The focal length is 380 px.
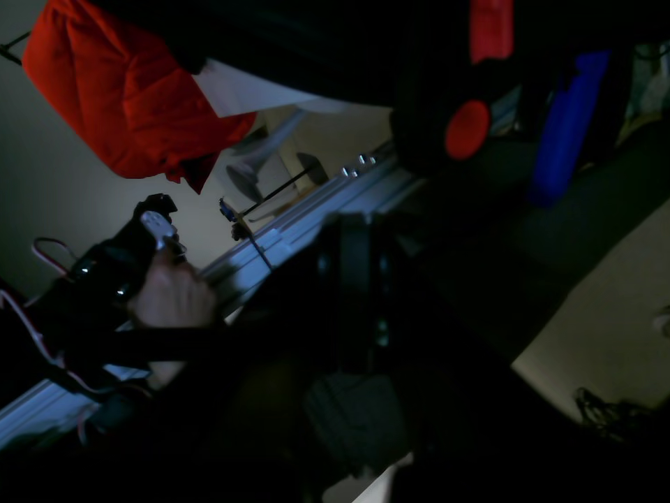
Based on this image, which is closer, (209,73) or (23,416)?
(23,416)

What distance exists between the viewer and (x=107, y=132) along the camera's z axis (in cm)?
113.1

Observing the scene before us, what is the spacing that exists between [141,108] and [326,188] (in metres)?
0.873

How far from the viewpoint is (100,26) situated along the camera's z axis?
0.986m

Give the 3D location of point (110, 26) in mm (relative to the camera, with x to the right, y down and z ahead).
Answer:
(-568, -572, 985)

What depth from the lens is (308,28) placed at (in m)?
0.126

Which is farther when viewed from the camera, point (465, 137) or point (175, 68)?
point (175, 68)

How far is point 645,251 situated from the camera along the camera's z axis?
982 millimetres

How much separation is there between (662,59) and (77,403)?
3.420 ft

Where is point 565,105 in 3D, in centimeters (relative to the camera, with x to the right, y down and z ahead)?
(11.1, -7.0, 17.8)

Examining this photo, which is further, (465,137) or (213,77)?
(213,77)

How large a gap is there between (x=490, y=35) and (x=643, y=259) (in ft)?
3.874

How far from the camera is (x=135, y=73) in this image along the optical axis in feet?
3.447

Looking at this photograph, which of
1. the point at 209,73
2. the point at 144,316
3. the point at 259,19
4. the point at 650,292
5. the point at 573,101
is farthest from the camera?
the point at 650,292

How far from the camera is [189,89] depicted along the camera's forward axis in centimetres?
107.9

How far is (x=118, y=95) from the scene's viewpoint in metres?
1.083

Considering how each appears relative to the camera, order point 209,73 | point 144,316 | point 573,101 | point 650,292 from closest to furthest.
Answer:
point 573,101 < point 144,316 < point 209,73 < point 650,292

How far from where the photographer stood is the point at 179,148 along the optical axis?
45.45 inches

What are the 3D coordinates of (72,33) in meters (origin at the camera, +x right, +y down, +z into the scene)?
(-0.661, -0.552, 0.982)

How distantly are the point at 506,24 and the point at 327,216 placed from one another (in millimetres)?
332

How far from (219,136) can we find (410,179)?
0.872m

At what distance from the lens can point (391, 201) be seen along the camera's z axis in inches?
18.31

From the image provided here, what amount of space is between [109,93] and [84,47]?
118 millimetres
